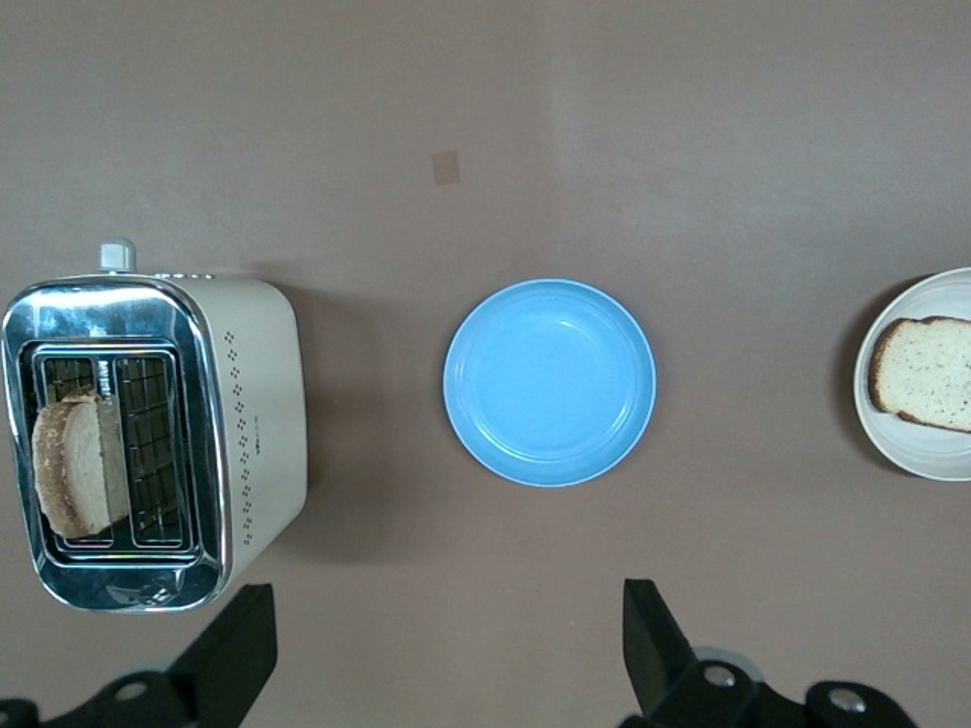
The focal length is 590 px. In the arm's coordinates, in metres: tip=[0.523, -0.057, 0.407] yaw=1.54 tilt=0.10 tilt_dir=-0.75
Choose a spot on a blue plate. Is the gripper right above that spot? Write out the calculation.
Blue plate: pixel (551, 379)
Going straight down, the gripper lands at: (506, 367)
Offset right in the image ≈ 0.042 m
Offset up in the image ≈ -0.013 m
Image right, in the arm's axes = (cos(yaw), sin(yaw)) = (cos(1.54), sin(1.54)) = (0.031, 1.000)
Image up, in the arm's axes = (-sin(yaw), cos(yaw)) = (-1.000, 0.031)
Move = offset right × image right + offset up × image up = 0.042 × (0.031, 1.000) + (-0.013) × (-1.000, 0.031) = (0.014, 0.042) m
Goal = tip + move = (0.523, -0.057) + (0.014, 0.042) = (0.537, -0.015) m
Length of the move = √(0.014² + 0.042²) = 0.044 m
Lined up (within 0.02 m)? 0.044 ≥ 0.02, so no
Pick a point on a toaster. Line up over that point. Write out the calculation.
Toaster: pixel (190, 355)
Going straight down, the gripper lands at: (506, 367)
Offset right in the image ≈ -0.210 m
Offset up in the image ≈ 0.038 m
Image right, in the arm's axes = (cos(yaw), sin(yaw)) = (cos(1.54), sin(1.54)) = (0.031, 1.000)
Image up, in the arm's axes = (-sin(yaw), cos(yaw)) = (-1.000, 0.031)
Move = offset right × image right + offset up × image up = -0.210 × (0.031, 1.000) + 0.038 × (-1.000, 0.031) = (-0.045, -0.209) m
Goal = tip + move = (0.523, -0.057) + (-0.045, -0.209) = (0.478, -0.266) m
Length of the move = √((-0.045)² + (-0.209)²) = 0.214 m
Lined up already (within 0.02 m)? 0.214 ≥ 0.02, so no
